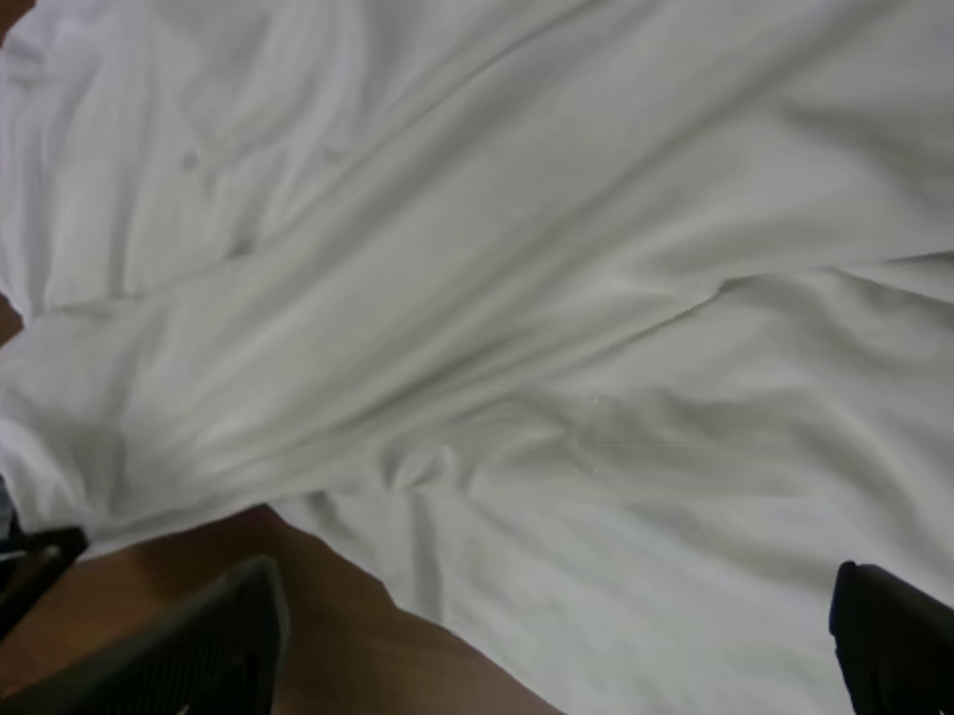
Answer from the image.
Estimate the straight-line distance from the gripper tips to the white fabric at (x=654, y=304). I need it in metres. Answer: 0.133 m in a straight line.
